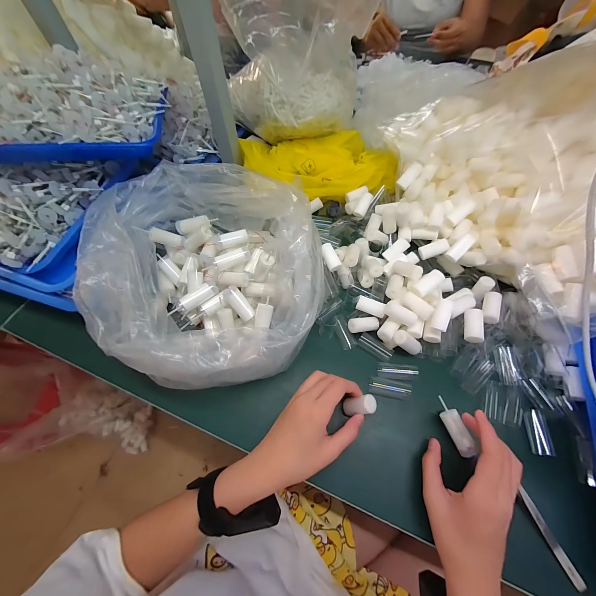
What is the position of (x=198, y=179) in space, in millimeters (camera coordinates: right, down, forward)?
(-144, -170, 375)

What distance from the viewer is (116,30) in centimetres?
52.1

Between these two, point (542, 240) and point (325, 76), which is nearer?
point (542, 240)

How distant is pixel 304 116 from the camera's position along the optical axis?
0.433 m

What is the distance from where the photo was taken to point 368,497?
12.01 inches

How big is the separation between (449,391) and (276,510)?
10.28 inches

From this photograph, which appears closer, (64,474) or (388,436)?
(388,436)

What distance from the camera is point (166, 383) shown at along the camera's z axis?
31.9cm

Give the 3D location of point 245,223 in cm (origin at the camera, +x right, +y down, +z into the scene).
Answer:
(-8.0, -11.4, 39.8)

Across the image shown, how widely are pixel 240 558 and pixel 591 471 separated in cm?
44.9

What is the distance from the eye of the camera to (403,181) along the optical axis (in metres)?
0.427

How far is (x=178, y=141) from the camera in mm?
525

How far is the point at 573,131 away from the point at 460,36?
637mm

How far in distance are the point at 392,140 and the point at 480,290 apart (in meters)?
0.288

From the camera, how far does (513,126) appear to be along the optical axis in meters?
0.398

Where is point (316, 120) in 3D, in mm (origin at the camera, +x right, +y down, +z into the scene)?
(32, -299, 437)

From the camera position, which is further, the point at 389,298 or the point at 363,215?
the point at 363,215

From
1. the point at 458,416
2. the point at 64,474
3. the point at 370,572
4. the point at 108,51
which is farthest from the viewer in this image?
the point at 64,474

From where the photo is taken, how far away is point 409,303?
35.9cm

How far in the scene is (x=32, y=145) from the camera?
36.3 cm

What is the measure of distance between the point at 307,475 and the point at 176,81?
30.57 inches

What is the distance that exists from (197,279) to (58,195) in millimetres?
274

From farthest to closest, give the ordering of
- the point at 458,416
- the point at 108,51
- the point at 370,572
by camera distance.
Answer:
1. the point at 108,51
2. the point at 370,572
3. the point at 458,416
